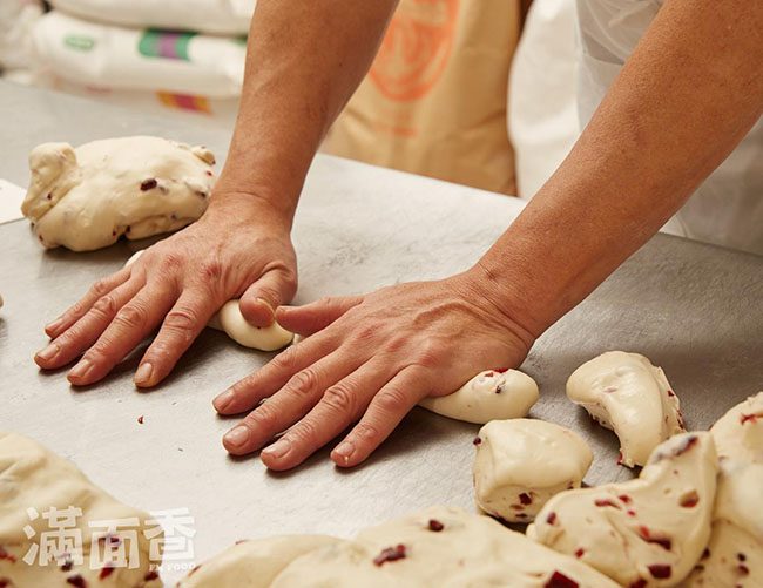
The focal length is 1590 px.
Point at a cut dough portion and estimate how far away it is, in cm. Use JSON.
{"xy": [115, 190], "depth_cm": 134.0}
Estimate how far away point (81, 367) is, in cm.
117.6
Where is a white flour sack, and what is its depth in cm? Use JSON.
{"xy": [139, 56], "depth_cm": 220.6}
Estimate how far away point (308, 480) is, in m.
1.076
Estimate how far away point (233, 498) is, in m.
1.061
